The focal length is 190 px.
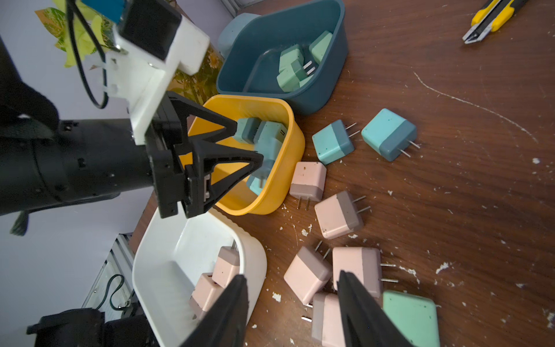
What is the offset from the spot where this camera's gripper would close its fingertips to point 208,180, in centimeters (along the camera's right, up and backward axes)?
(-7.2, 4.5, -8.4)

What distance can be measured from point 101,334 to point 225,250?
243mm

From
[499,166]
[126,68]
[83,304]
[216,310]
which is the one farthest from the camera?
[83,304]

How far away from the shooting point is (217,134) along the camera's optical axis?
0.801ft

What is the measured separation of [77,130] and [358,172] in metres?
0.277

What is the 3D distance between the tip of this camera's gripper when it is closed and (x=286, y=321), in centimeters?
19.2

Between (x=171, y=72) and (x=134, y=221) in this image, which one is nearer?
(x=171, y=72)

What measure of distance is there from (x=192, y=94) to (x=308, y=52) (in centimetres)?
25.4

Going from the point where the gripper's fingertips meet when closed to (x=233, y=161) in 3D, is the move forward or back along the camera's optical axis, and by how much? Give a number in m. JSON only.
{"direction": "forward", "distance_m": 0.090}

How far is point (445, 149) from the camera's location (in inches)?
8.58

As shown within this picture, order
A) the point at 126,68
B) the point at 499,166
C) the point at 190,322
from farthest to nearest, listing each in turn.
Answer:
the point at 190,322 > the point at 499,166 > the point at 126,68

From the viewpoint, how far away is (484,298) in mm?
166

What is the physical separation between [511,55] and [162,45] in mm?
347

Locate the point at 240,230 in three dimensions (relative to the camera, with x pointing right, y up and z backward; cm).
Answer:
(-6.6, -7.5, -28.3)

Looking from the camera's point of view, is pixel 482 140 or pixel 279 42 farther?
pixel 279 42

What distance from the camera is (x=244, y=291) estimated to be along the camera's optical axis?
3.71 inches

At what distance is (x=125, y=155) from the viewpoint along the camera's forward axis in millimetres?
150

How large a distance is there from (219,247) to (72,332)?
22.5 cm

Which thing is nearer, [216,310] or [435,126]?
[216,310]

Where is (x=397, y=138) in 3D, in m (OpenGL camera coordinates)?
(0.128, 0.039, -0.223)

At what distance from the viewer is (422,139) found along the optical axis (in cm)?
23.4

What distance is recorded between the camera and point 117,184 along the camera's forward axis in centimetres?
15.3

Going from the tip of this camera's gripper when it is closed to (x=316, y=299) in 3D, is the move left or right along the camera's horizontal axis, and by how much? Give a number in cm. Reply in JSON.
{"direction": "right", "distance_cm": 3.3}

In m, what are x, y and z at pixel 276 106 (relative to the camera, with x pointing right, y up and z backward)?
(-0.013, 0.093, -0.285)

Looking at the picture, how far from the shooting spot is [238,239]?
0.786 feet

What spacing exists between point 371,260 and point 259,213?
0.146 m

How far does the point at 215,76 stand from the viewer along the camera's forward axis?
0.430m
